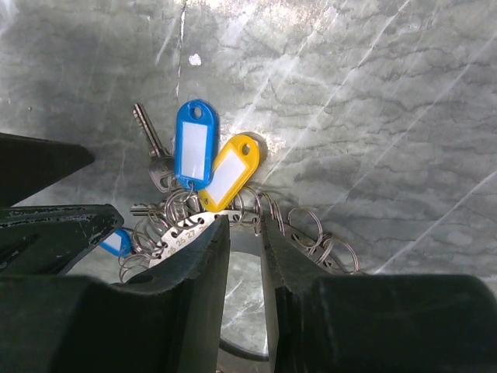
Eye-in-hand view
quick one: x, y, z of the key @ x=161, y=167 from the camera in centimeters? axes x forward, y left, z up.
(17.9, 5.4, 1.0)
I need the 3D location of the blue tag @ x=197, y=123 in the camera's coordinate frame (x forward, y left, z up). What is it in centimeters?
(15.8, 2.9, 3.2)
